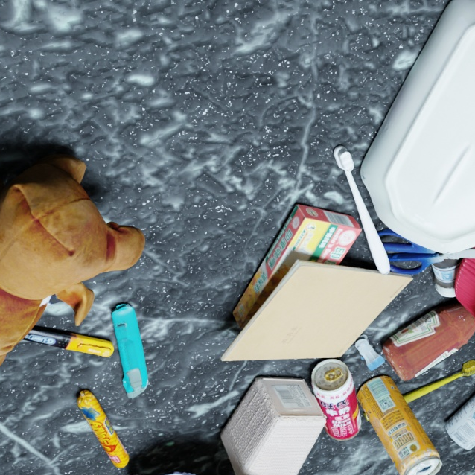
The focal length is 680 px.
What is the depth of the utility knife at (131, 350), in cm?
74.2
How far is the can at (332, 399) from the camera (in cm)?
91.6
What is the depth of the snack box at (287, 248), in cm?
74.1
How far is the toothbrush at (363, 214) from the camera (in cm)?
71.7
